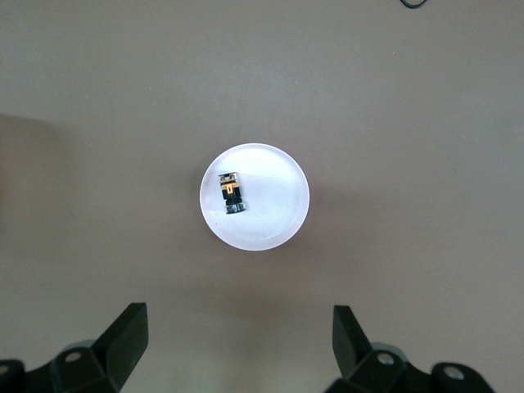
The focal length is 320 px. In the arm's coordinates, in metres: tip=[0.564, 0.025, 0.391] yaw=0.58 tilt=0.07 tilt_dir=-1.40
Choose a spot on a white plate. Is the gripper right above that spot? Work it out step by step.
White plate: at (272, 180)
Spot straight below the gripper: (261, 193)
Offset right in the image ≈ 0.018 m
Offset up in the image ≈ 0.023 m
Image right, in the arm's axes = (cos(yaw), sin(yaw)) = (cos(0.58), sin(0.58)) = (0.836, 0.548)
Image up, in the arm's axes = (-sin(yaw), cos(yaw)) = (-0.548, 0.836)
Move = offset right × image right + offset up × image up = 0.018 × (0.836, 0.548) + 0.023 × (-0.548, 0.836) = (0.002, 0.029) m
New position = tip + move = (0.564, 0.025) + (0.002, 0.029) = (0.566, 0.054) m
Distance to move = √(0.002² + 0.029²) = 0.029 m
Lined up (within 0.02 m)? 0.029 ≥ 0.02, so no
